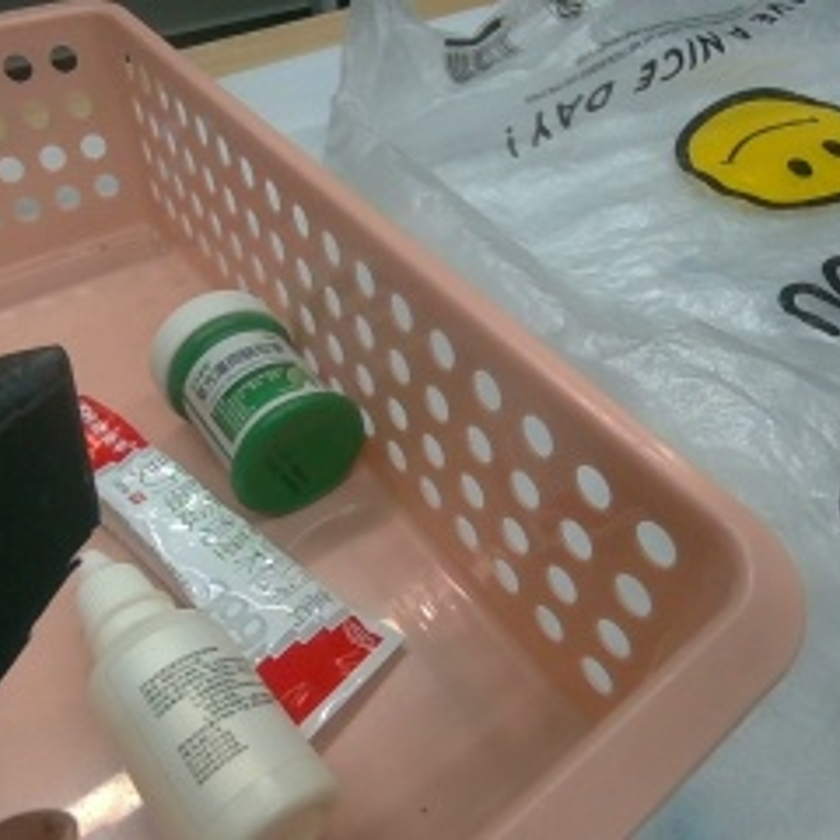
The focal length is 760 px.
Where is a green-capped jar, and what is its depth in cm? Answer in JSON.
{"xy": [278, 425], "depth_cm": 19.0}
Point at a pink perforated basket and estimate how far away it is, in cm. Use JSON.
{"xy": [582, 586], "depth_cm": 15.2}
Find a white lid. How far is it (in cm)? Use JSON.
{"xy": [225, 302], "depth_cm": 21.4}
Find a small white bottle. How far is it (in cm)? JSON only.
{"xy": [232, 778], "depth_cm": 13.8}
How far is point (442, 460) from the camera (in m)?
0.179
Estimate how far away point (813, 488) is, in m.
0.223
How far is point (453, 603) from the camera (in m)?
0.194
